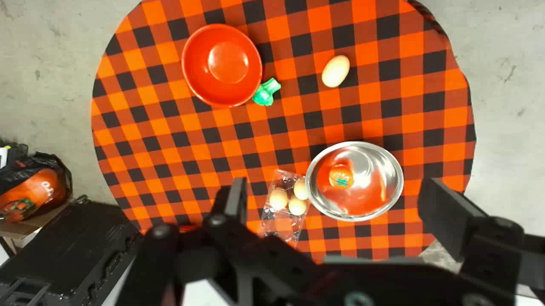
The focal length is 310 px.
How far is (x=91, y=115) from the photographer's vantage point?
77.7cm

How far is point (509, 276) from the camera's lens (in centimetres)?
8.5

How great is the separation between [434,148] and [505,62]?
87.4cm

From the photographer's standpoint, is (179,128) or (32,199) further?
(32,199)

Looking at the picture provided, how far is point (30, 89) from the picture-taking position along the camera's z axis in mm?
1558

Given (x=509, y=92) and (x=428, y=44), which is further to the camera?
(x=509, y=92)

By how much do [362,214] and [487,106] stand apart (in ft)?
3.265

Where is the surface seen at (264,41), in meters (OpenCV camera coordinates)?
(-0.018, -0.227, 0.624)

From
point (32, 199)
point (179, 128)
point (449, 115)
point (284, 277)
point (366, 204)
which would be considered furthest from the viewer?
point (32, 199)

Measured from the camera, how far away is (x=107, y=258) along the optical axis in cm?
154.5

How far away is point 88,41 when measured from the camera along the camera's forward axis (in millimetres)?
1393

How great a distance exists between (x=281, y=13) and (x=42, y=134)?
167.8cm

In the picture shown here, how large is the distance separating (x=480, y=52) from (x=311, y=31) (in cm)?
97.9

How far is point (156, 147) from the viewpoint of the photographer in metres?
0.792

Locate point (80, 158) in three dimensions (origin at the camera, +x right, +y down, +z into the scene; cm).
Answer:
(-107.2, 2.5, 173.3)

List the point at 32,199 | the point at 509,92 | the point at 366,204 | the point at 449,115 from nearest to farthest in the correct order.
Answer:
the point at 449,115
the point at 366,204
the point at 509,92
the point at 32,199

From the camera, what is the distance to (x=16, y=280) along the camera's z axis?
1.327 metres

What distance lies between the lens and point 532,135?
133.3cm

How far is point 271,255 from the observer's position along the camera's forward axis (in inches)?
3.59

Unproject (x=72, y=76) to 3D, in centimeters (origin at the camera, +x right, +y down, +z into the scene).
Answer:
(-95.9, -37.3, 149.2)

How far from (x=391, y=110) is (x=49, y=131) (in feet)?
5.800

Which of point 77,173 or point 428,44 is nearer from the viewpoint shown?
point 428,44

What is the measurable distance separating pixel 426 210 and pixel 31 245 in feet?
6.162
